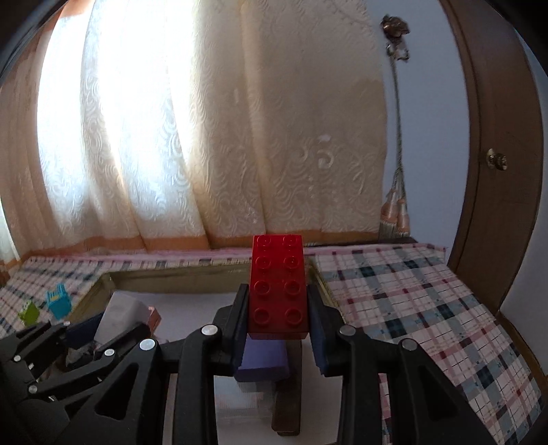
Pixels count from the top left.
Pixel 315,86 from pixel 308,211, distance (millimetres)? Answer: Estimated: 196 millimeters.
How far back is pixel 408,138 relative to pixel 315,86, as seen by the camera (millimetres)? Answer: My estimate is 92 millimeters.
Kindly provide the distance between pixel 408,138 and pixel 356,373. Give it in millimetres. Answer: That's roughly 435 millimeters.
